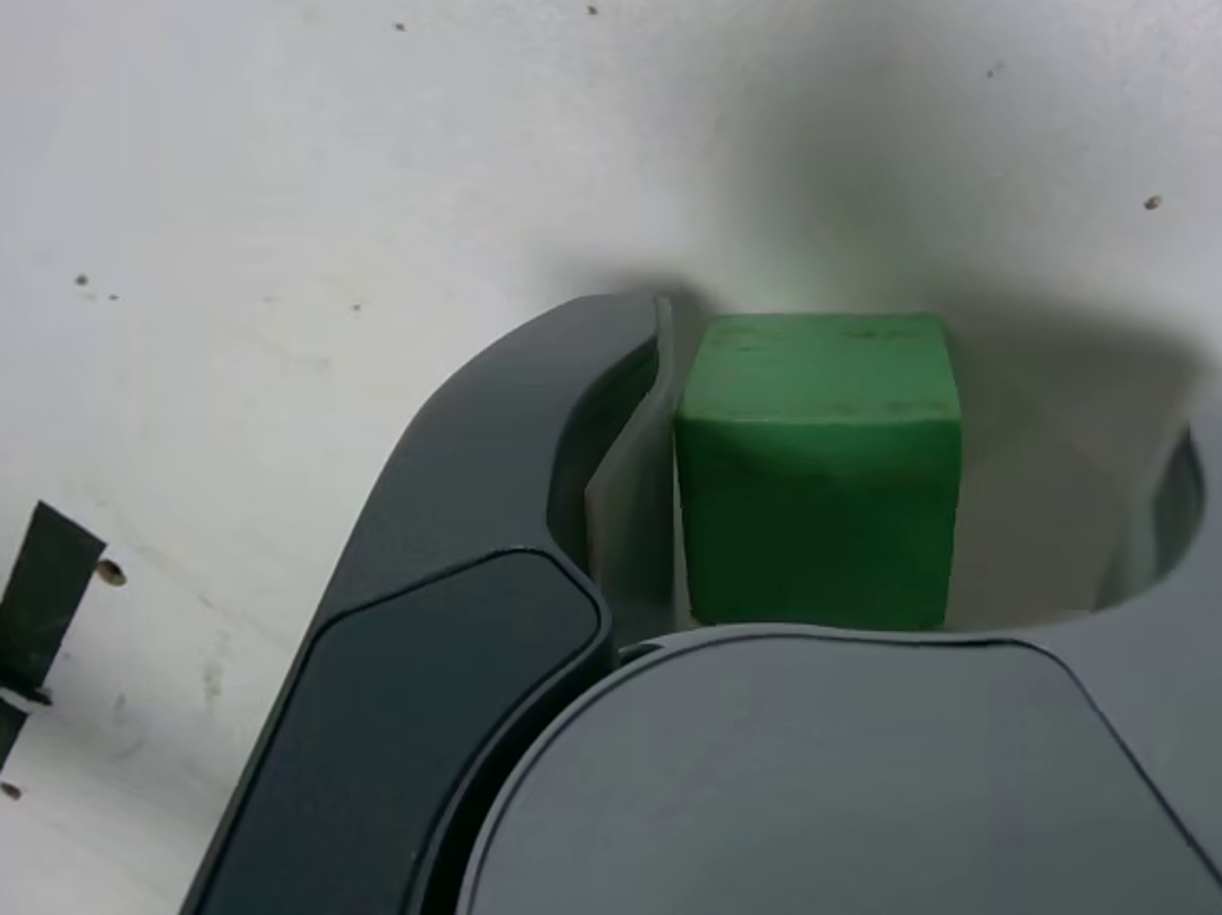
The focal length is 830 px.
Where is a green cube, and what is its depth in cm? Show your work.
Position in the image: (818, 467)
Edges: (678, 473), (960, 473)
Apparent size = 960 - 678 = 282 px
Physical size ≈ 3.8 cm
Distance = focal length × physical size / apparent size = 830 × 3.8 / 282 = 11.2 cm
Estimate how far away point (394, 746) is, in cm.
6.1
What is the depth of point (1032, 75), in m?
0.120
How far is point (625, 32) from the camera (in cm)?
12.8
